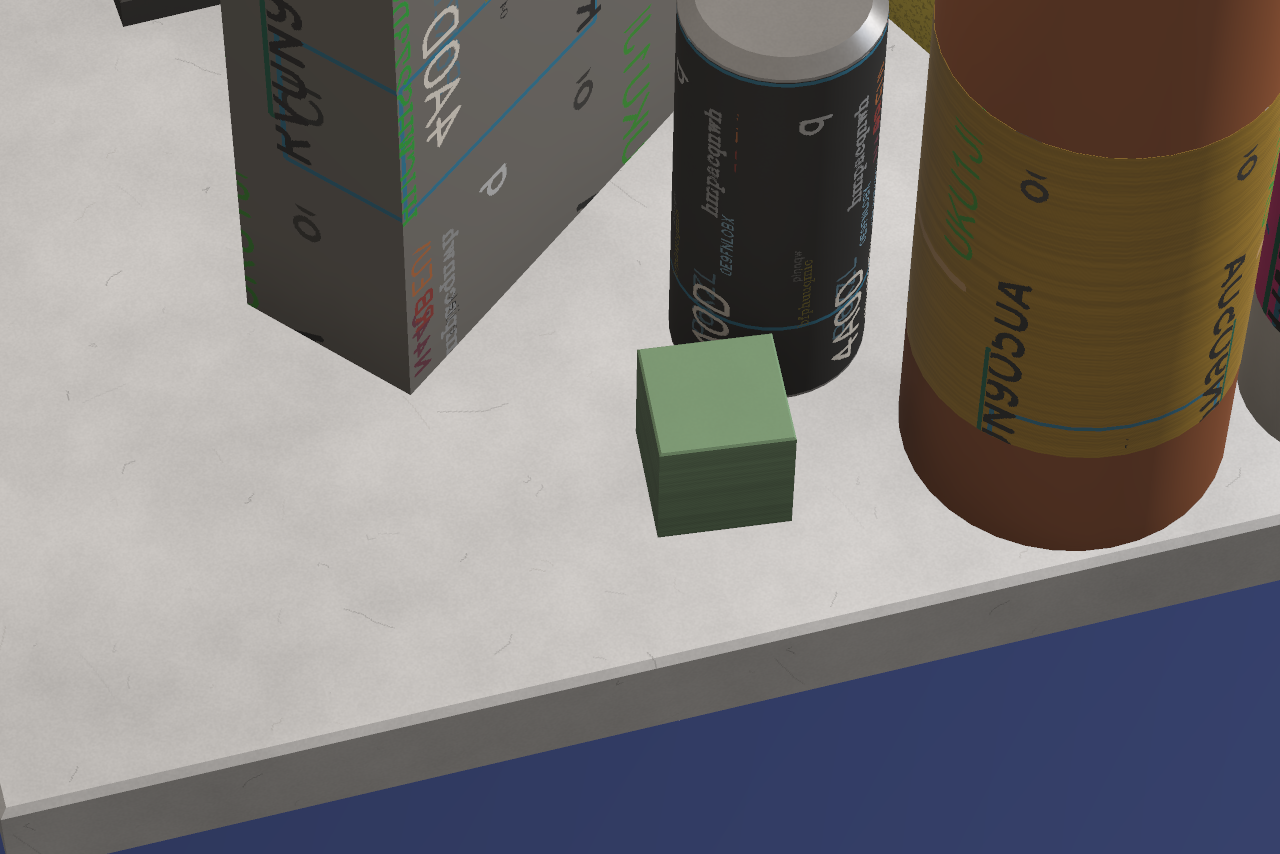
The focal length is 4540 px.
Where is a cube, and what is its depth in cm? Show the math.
Pixel: (715, 435)
Endpoints: (704, 342), (728, 528)
Size in pixels = sqrt((728 - 704)^2 + (528 - 342)^2) = 188 px
Actual size: about 4.9 cm
Depth = focal length * actual size / size in pixels = 4540 * 4.9 / 188 = 118.3 cm
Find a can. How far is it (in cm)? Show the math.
Pixel: (776, 176)
Endpoints: (672, 194), (874, 199)
Size in pixels = sqrt((874 - 672)^2 + (199 - 194)^2) = 202 px
Actual size: about 5.2 cm
Depth = focal length * actual size / size in pixels = 4540 * 5.2 / 202 = 116.9 cm
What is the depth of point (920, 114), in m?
1.28
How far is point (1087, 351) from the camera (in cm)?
112.4
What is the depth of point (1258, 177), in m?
1.10
